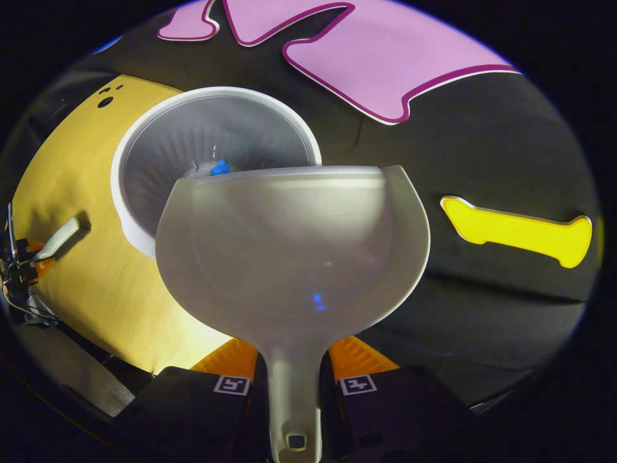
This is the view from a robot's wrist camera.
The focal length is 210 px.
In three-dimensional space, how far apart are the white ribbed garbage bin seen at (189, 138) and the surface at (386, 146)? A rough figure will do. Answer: Just about 10 in.
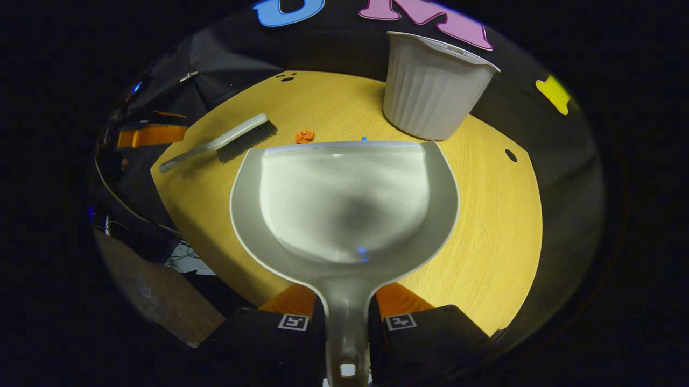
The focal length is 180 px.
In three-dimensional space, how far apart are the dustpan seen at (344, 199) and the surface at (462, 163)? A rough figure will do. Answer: Just about 12 in.
